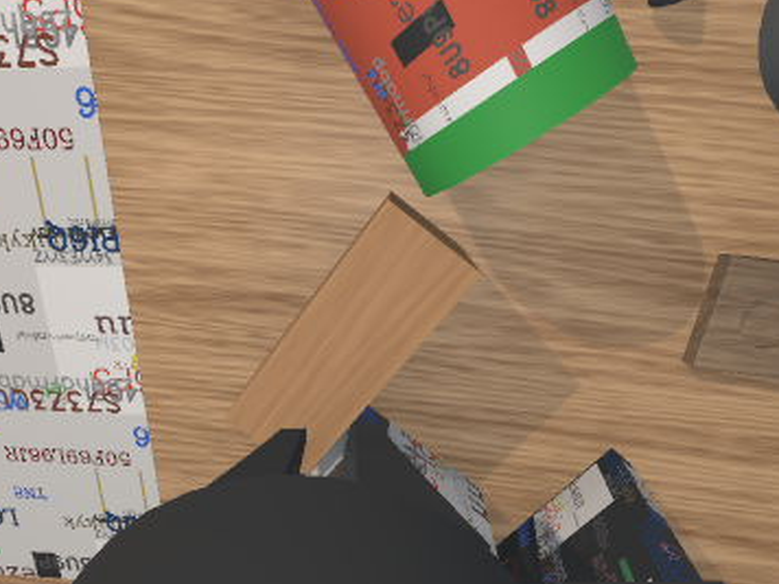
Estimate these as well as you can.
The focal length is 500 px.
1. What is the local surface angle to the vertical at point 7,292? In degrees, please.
90
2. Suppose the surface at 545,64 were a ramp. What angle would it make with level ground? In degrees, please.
9
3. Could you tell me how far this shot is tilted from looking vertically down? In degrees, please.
14
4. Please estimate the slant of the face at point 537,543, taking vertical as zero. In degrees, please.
13
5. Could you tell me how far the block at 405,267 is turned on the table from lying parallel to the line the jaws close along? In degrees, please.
51
